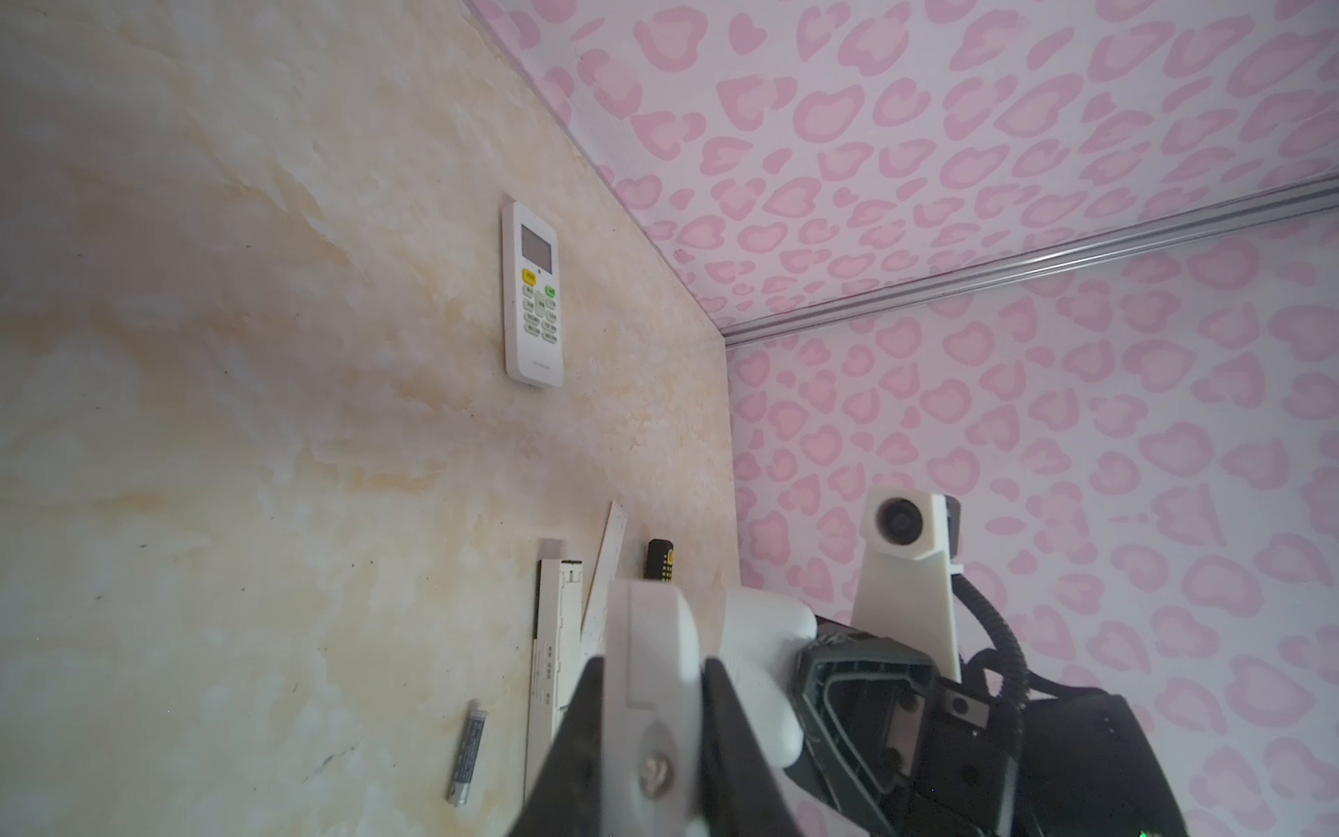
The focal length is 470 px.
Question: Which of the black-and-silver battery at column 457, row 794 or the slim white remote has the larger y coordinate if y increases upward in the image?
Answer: the slim white remote

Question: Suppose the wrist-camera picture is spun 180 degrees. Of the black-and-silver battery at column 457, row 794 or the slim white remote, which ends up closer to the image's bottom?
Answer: the slim white remote

